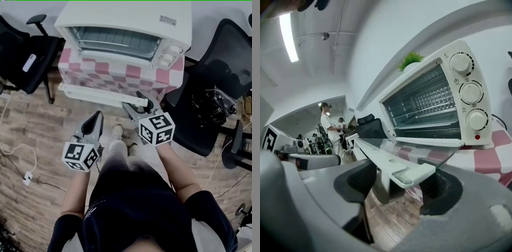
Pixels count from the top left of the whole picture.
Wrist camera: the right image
State how much farther from the camera pixel 417,112 is than pixel 458,166. In cm, please. Answer in a sentence. Pixel 417,112 is farther by 38.0 centimeters.
Pixel 337,72 or pixel 389,92, farther from camera? Tell me briefly. Looks like pixel 337,72.
Taking pixel 397,117 as the reference, how far behind it is pixel 373,132 in depth? In cm, please. Tell me briefly. About 96.8 centimeters.
From the camera, how far is pixel 375,94? In cm, please. Tell me briefly. Roughly 141.4 centimeters from the viewpoint.
What distance is there between pixel 397,117 and pixel 389,92? In cm, please. Tell me briefly. Straight line: 16.9 centimeters.
